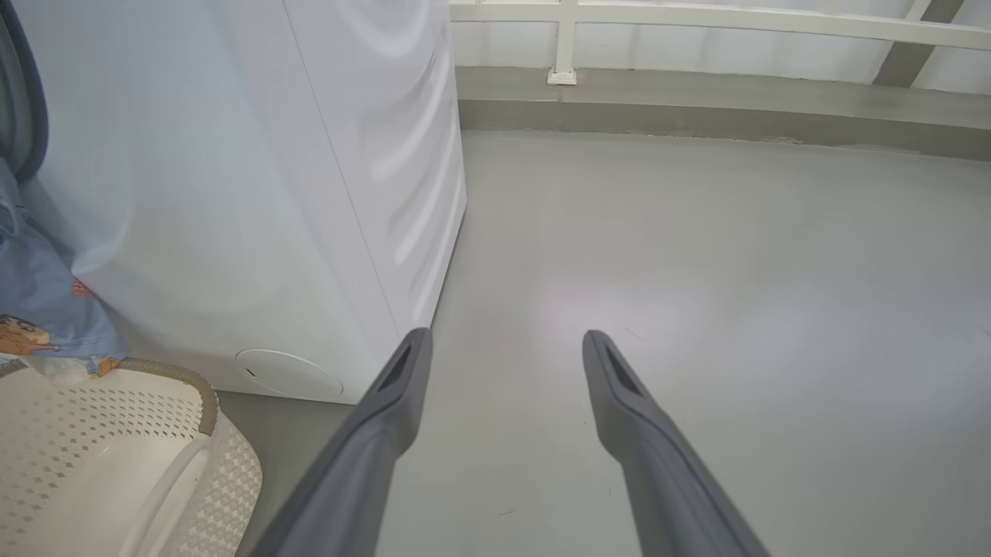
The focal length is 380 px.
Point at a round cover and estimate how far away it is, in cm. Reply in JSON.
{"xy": [288, 374], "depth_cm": 37.9}
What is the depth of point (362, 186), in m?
0.29
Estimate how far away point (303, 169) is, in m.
0.21
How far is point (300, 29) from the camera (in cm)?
19.9
